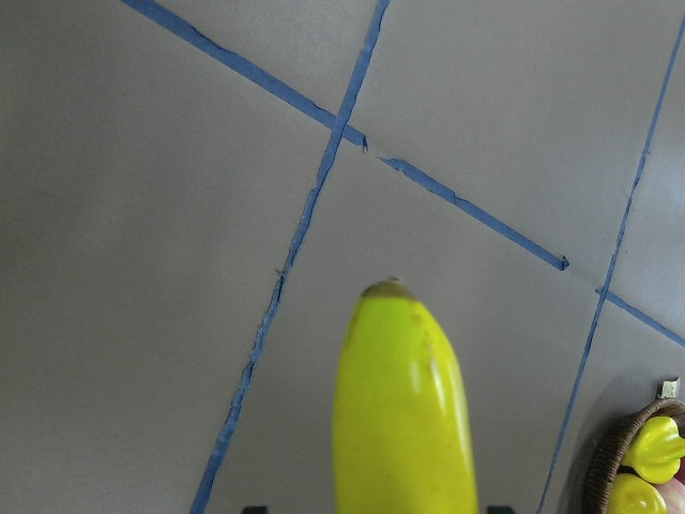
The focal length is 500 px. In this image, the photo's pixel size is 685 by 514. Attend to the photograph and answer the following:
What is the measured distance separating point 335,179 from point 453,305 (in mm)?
162

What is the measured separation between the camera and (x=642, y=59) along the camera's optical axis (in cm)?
56.2

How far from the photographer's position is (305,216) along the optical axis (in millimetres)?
341

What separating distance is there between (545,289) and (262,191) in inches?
12.78

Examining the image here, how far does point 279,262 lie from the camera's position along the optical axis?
33.4 centimetres

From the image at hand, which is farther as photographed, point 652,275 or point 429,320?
point 652,275

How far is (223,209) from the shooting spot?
308 mm

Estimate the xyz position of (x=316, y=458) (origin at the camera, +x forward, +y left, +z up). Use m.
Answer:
(0.369, 0.020, -0.147)

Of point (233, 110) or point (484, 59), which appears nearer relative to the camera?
point (233, 110)

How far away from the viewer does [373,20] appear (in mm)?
353

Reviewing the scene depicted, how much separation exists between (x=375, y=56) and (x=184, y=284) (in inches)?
8.20

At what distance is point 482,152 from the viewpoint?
0.431 metres

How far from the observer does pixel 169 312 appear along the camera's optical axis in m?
0.296

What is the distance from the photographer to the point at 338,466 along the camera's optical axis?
137 mm

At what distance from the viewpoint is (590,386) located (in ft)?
1.882

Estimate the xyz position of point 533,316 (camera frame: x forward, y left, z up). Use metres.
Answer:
(0.499, -0.191, -0.057)

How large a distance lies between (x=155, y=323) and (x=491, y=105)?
1.067 ft

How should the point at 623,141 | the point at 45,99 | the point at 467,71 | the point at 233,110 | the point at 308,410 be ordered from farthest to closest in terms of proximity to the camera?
1. the point at 623,141
2. the point at 467,71
3. the point at 308,410
4. the point at 233,110
5. the point at 45,99

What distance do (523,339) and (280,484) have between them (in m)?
0.276

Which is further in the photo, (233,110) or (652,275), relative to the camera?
(652,275)

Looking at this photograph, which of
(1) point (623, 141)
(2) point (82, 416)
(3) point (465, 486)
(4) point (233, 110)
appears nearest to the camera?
(3) point (465, 486)

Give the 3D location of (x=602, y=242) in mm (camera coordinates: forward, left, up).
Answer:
(555, -289, 19)

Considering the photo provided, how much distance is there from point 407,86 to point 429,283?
6.18 inches
